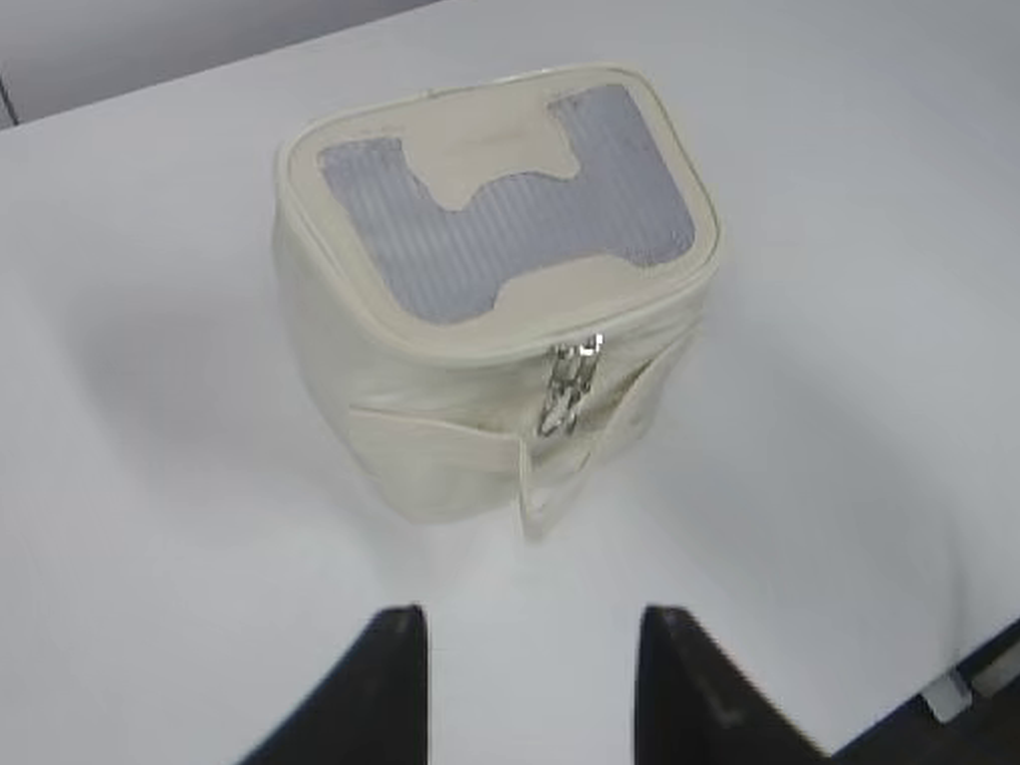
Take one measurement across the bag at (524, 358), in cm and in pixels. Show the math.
Real size ~ 20.2 cm
Endpoints: (456, 90), (563, 509)
Size in pixels = sqrt((563 - 456)**2 + (509 - 90)**2) = 432 px
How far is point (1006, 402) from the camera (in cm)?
54.8
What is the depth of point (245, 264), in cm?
56.5
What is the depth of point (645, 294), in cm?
39.5
